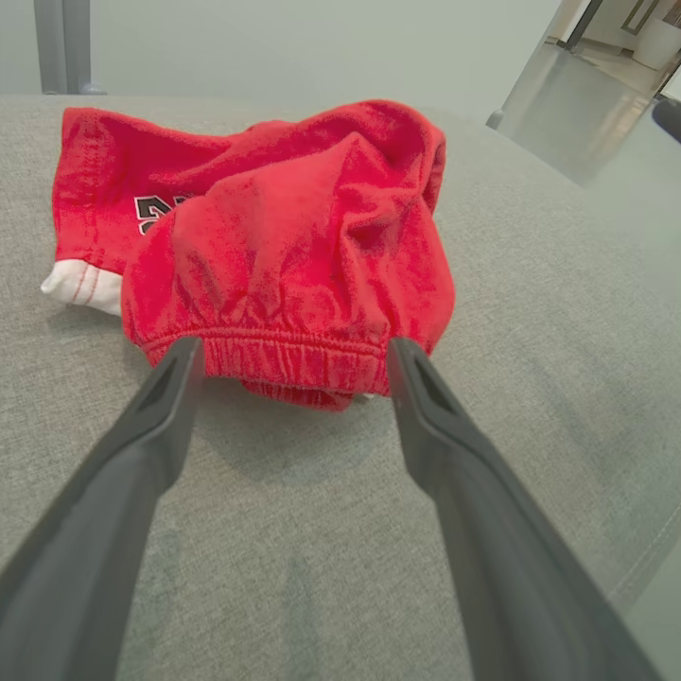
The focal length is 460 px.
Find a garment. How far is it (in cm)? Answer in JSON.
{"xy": [282, 237], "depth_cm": 15.6}
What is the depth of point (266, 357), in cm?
14.7
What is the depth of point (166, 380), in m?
0.091
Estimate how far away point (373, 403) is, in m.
0.224
